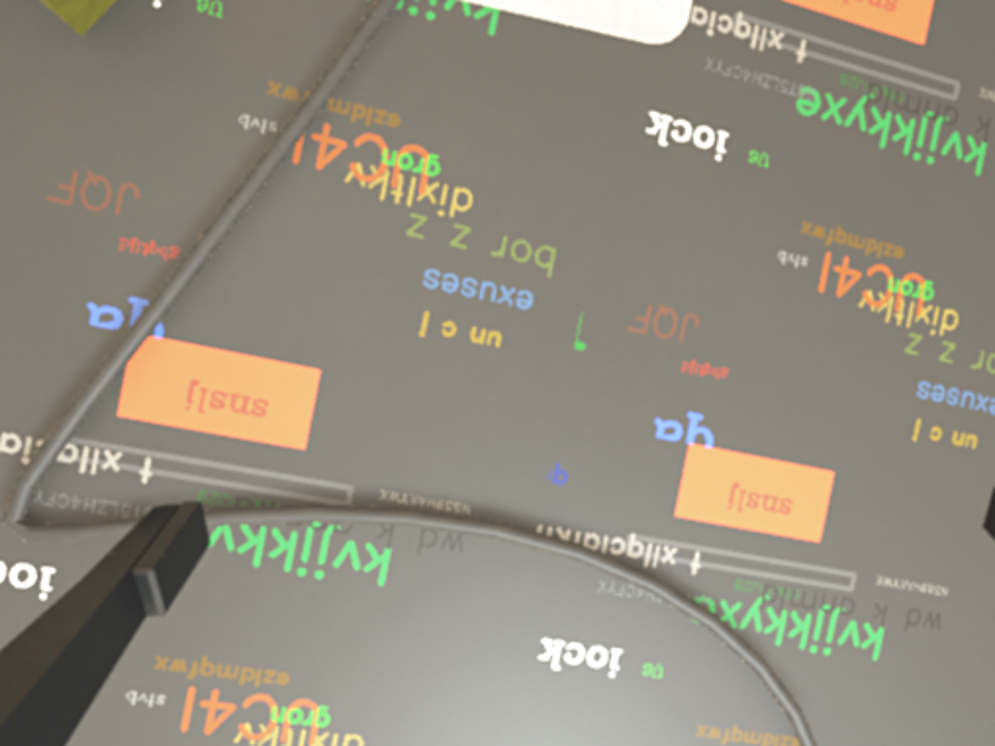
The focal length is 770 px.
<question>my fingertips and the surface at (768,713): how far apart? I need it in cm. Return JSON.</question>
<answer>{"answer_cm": 18.1}</answer>
